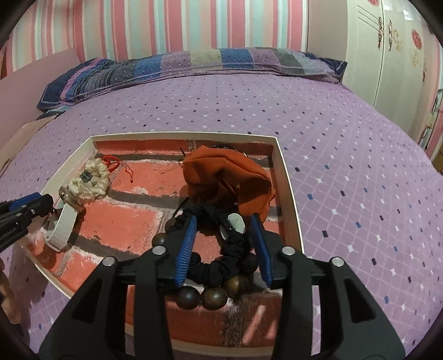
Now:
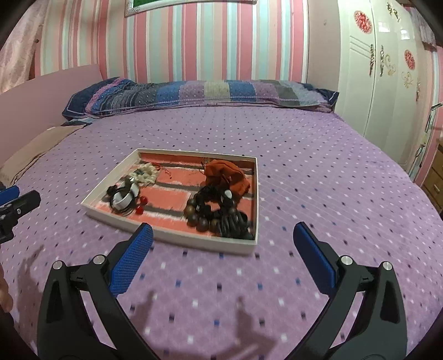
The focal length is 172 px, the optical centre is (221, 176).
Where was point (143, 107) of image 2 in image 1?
[120, 84]
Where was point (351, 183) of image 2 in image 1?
[396, 176]
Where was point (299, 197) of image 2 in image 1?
[349, 206]
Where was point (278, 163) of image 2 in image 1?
[304, 144]
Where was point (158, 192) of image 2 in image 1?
[110, 211]
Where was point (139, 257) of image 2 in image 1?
on the gripper
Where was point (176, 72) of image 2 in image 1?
[160, 46]
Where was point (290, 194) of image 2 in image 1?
[337, 202]
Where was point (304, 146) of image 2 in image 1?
[329, 119]
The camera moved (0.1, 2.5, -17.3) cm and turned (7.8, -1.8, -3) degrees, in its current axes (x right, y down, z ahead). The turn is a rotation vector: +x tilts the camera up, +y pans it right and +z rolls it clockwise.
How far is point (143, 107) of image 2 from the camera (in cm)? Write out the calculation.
Match in image 1: (120, 84)
Lens distortion: too large to triangulate
Depth ≈ 99.6 cm
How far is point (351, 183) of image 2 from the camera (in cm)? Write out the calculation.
Match in image 1: (396, 176)
Lens distortion: too large to triangulate
Depth ≈ 35.7 cm
